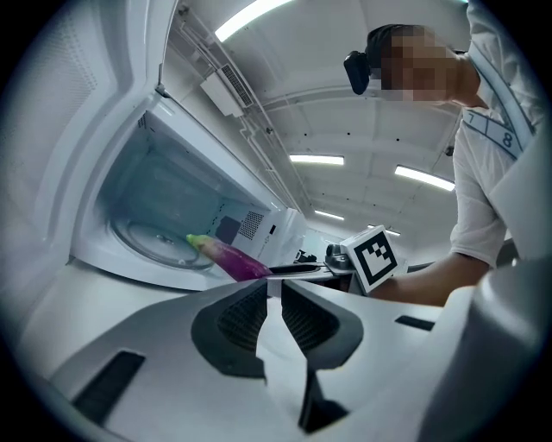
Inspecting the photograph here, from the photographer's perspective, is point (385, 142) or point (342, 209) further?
point (342, 209)

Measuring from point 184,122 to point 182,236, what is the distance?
32.3 cm

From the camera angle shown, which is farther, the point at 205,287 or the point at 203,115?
the point at 203,115

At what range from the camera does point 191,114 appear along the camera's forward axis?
0.417 ft

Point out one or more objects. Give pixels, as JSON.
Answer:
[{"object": "eggplant", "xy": [225, 258]}]

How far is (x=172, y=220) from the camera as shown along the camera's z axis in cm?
35.2

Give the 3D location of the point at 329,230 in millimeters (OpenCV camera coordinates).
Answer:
(2394, 490, 5584)

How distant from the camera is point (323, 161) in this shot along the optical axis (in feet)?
8.35

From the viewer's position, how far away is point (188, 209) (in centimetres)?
38.6

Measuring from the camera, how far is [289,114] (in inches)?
100.62

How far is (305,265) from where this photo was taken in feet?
0.69

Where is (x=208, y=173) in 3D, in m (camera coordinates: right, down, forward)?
(-0.193, -0.131, 0.333)

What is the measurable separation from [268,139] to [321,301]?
378.6 centimetres

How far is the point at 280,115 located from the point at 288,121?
24.2 cm

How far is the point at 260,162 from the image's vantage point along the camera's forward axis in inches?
151.39

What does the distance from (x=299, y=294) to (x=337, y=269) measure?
9.7 cm

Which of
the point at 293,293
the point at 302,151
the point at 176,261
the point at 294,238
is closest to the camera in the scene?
the point at 293,293

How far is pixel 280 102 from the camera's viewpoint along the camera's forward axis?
7.058 feet
